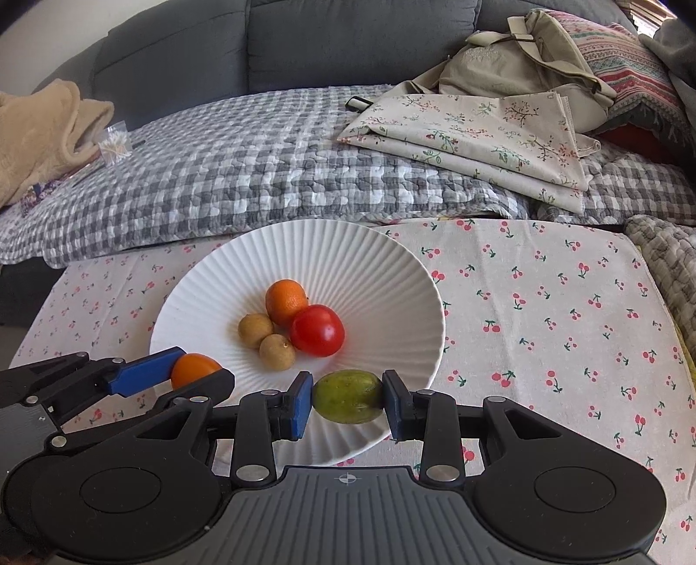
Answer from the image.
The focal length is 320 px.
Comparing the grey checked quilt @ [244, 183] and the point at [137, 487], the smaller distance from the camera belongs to the point at [137, 487].
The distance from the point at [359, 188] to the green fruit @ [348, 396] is 26.0 centimetres.
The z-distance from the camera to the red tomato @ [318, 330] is 22.2 centimetres.
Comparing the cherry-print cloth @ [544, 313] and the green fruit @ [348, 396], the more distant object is the cherry-print cloth.
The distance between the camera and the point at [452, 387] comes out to 21.6 centimetres.
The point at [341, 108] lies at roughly 50.9 centimetres from the camera.
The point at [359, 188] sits 33.0 centimetres from the camera.
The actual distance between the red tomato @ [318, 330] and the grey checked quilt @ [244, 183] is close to 22.6 centimetres.
